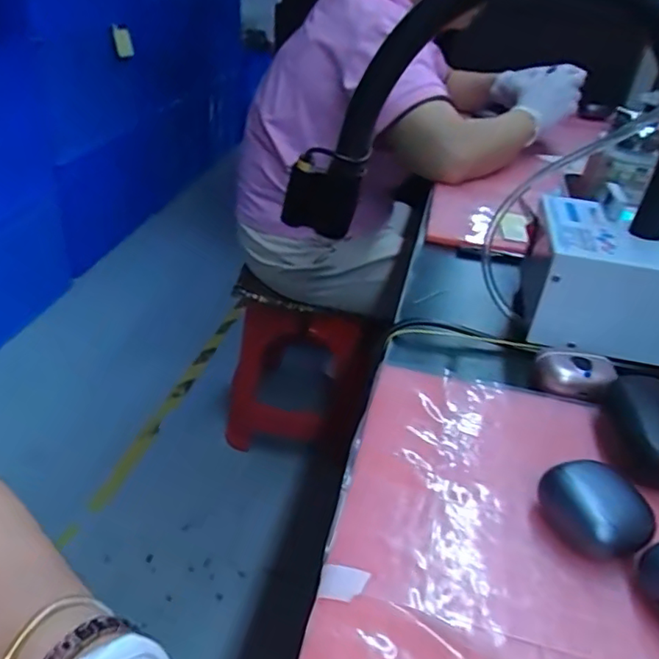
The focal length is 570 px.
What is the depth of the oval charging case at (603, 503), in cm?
31.8
